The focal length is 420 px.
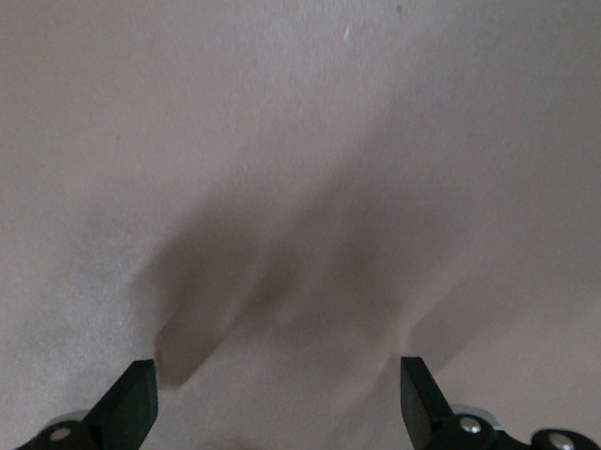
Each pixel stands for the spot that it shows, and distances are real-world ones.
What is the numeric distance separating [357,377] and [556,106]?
0.118 metres

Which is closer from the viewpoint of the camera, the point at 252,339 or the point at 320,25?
the point at 320,25

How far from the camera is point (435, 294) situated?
5.85 inches

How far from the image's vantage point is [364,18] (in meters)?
0.130

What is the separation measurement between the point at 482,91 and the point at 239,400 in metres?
0.140

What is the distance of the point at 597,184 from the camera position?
14.1cm

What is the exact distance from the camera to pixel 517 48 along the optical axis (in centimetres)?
13.2

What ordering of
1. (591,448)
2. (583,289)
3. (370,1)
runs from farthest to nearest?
(583,289)
(370,1)
(591,448)

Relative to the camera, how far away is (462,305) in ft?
0.491

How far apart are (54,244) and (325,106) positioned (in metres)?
0.105

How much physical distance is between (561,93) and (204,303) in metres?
0.142

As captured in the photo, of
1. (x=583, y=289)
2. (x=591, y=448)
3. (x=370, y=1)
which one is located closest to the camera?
(x=591, y=448)

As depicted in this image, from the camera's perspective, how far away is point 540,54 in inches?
5.19

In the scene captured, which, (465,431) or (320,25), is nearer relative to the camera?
(465,431)

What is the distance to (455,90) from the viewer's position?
0.134m

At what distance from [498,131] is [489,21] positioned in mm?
35

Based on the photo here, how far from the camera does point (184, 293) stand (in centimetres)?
14.8

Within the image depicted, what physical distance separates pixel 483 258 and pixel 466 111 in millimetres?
52

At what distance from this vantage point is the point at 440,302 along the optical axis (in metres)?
0.149

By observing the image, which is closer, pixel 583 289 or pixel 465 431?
pixel 465 431

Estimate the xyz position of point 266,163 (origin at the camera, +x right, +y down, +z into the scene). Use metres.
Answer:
(-0.011, -0.021, 0.139)

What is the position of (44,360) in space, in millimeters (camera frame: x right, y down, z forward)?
(-94, 50, 153)

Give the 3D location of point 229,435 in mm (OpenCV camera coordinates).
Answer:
(-27, 81, 160)
